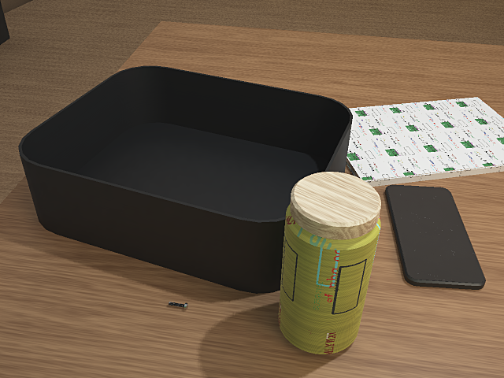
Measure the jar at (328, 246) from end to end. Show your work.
Actual size ≈ 14.4 cm
Edges: (314, 352), (339, 172)
Size in the image = sqrt((339 - 314)^2 + (352 - 172)^2) = 182 px
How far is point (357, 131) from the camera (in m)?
0.689
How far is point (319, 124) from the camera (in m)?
0.625
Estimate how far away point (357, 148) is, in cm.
65.4
